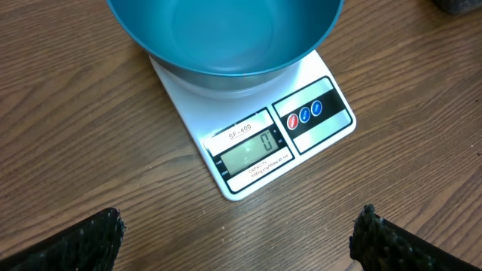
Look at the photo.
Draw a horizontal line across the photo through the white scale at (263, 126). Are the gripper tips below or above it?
The gripper tips appear below the white scale at (263, 126) in the photo.

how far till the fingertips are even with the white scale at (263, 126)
Approx. 13.8 centimetres.

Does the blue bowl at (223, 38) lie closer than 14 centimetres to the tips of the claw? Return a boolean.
false

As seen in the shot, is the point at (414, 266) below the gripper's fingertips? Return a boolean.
True.

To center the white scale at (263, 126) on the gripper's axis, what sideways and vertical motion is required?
It's 2.1 centimetres right and 2.1 centimetres down.

